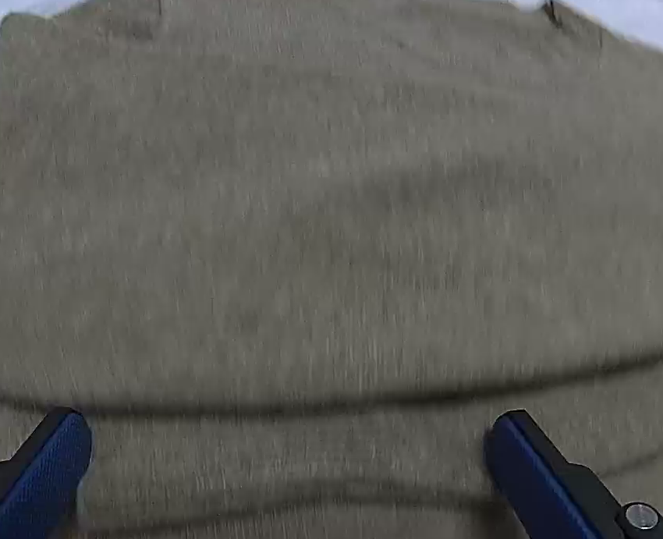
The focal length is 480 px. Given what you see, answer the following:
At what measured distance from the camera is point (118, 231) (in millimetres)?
122

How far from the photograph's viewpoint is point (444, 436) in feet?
0.350

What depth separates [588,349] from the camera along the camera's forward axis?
0.381 ft

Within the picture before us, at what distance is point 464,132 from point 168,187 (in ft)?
0.342

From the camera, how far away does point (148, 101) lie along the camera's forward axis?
0.510 feet

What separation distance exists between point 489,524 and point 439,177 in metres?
0.102

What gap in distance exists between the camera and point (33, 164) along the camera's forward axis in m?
0.128

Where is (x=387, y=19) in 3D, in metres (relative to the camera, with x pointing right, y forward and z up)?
(0.028, 0.203, 0.117)

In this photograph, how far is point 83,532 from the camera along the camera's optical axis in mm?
90

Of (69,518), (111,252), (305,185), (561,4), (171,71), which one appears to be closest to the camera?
(69,518)

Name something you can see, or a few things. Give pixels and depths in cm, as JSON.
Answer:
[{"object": "olive-brown knit sweater", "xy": [345, 209], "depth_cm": 13.5}]

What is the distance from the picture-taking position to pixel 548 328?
0.388 feet

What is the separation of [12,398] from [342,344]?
8.4cm

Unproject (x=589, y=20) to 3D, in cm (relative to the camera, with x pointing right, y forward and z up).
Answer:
(16.2, 23.6, 15.1)

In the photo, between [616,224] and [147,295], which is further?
[616,224]

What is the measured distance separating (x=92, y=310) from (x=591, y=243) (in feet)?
0.486

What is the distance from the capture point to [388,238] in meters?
0.130

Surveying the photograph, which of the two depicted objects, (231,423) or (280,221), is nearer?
(231,423)
